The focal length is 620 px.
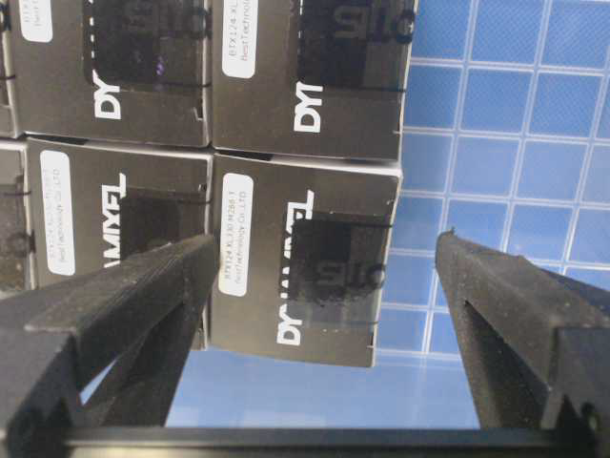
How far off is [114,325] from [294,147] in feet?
0.236

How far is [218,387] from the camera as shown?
245 mm

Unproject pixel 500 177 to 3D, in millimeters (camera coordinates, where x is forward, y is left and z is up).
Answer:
(206, -66, 20)

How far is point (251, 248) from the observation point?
0.539 ft

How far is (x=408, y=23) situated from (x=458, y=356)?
0.137 metres

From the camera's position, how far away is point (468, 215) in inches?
8.34

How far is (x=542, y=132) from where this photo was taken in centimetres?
19.9

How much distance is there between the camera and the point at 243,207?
16.0 centimetres

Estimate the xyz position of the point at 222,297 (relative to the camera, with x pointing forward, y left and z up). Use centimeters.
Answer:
(17.1, 2.2, -1.6)

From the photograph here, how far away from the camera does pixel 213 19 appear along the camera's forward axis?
0.141 metres

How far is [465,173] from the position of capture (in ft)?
0.676

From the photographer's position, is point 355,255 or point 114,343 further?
point 355,255

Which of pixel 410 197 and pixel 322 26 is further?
pixel 410 197

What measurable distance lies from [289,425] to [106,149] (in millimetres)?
143

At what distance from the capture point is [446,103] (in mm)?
198

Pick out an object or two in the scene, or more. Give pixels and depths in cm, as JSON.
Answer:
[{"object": "box", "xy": [300, 262], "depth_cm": 16.5}]

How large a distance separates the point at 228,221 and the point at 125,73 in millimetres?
44
